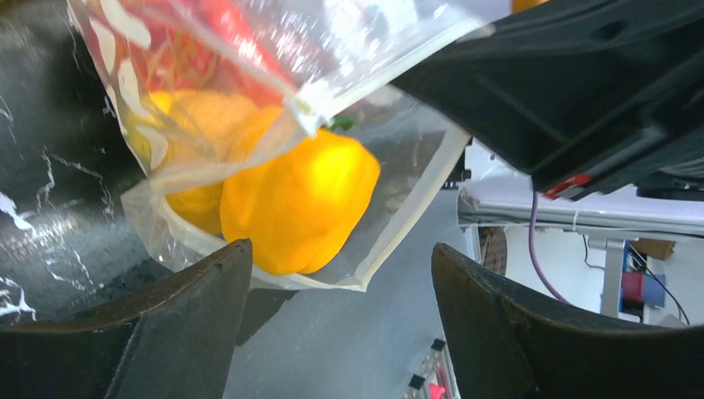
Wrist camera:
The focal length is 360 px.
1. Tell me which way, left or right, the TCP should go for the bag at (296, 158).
left
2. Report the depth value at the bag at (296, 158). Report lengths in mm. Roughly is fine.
around 159 mm
